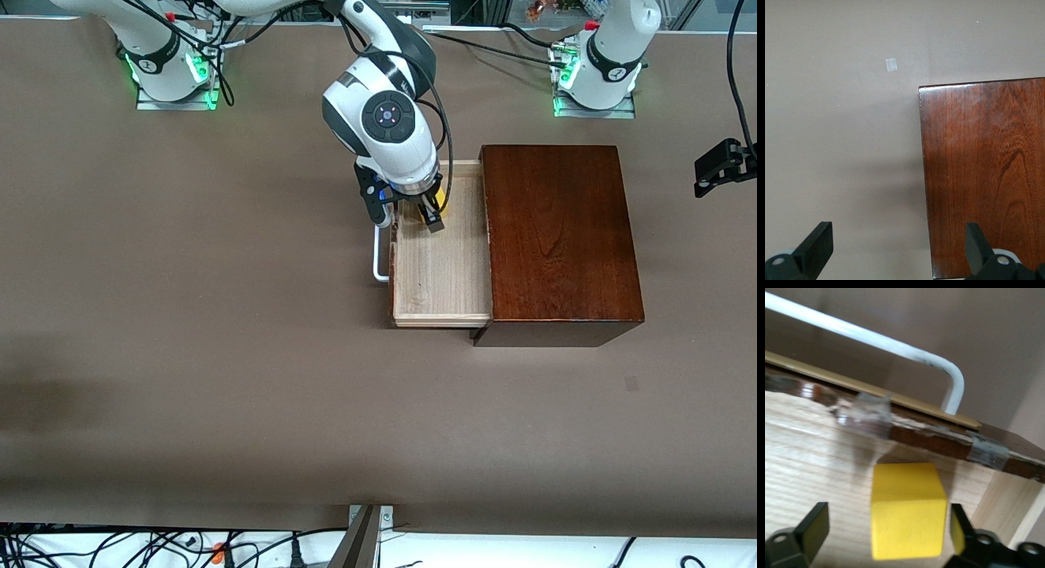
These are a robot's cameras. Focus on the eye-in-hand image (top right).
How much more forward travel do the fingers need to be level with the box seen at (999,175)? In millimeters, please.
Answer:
211 mm
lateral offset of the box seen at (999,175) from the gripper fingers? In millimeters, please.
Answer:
152 mm to the right
